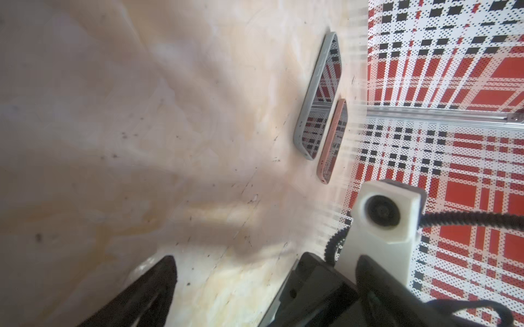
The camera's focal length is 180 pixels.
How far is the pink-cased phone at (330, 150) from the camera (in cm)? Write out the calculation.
Physical size ≈ 14.9 cm
Opposite edges: (321, 181), (345, 101)
Apparent size = √((345 − 321)² + (181 − 101)²) = 84 px
Depth = focal length × physical size / apparent size = 180 × 14.9 / 84 = 31.9 cm
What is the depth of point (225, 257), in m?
0.152
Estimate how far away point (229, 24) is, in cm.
11.1
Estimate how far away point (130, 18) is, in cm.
7.2
